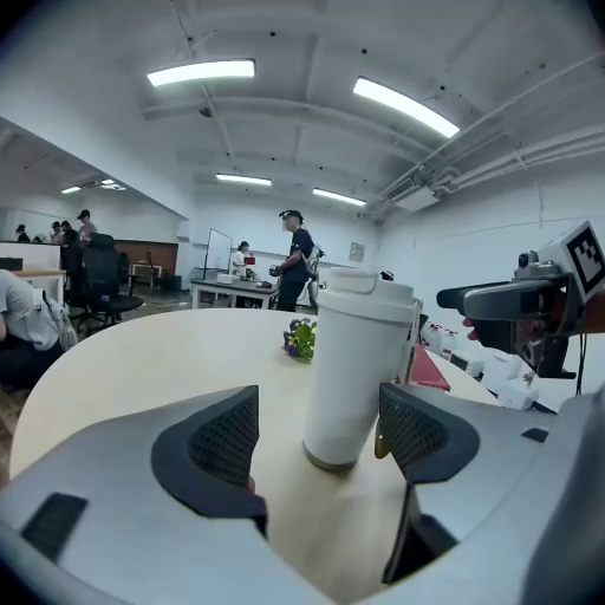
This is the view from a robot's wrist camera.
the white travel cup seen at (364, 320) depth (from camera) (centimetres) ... 12
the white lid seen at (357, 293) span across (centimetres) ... 3
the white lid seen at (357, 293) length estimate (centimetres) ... 7
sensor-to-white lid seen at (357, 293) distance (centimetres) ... 13
